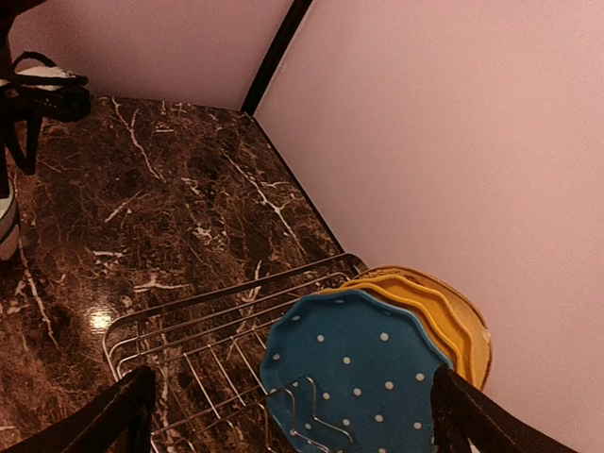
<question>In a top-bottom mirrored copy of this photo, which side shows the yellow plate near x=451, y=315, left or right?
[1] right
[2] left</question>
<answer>1</answer>
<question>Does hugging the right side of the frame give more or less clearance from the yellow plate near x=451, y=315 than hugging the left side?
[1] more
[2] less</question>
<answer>2</answer>
